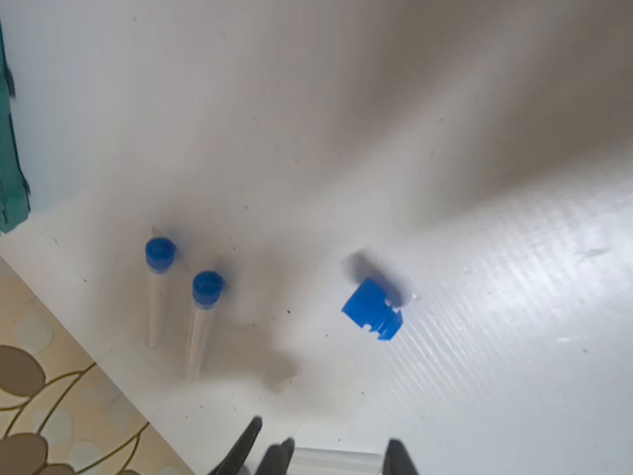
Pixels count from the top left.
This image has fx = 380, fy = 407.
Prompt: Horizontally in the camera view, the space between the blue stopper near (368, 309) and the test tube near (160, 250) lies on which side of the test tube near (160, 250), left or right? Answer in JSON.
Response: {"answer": "right"}

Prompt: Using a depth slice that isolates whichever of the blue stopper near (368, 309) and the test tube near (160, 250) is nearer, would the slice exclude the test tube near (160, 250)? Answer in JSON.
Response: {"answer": "yes"}

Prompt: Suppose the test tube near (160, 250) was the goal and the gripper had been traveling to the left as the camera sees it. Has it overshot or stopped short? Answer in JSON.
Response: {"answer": "stopped short"}

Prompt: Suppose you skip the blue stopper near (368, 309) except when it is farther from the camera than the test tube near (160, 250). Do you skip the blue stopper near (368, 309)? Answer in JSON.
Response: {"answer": "yes"}

